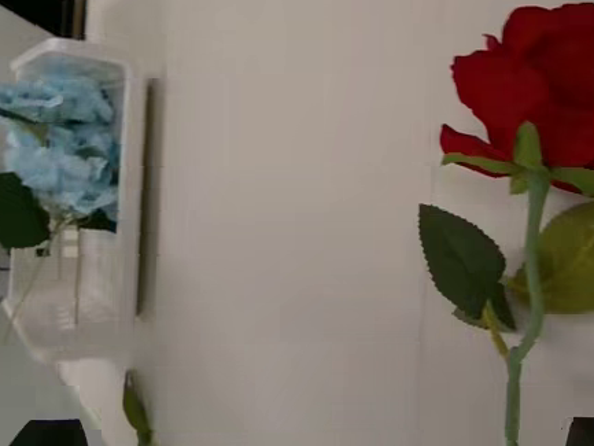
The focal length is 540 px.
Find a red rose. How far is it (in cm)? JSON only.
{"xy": [587, 85], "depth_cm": 18.7}
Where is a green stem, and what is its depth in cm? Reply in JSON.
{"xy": [539, 185], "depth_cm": 20.6}
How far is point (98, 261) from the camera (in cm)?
78.5
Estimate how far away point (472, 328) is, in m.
0.290
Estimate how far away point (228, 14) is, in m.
0.517
